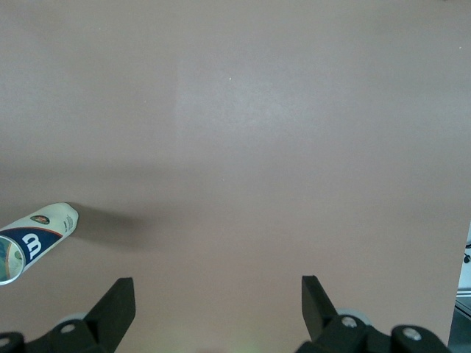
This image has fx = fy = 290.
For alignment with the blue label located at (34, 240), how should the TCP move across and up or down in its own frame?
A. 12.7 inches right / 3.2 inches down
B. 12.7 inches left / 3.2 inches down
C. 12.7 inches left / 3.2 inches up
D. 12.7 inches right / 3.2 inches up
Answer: B
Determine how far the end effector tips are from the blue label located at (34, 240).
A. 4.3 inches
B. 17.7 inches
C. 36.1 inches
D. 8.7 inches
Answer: B
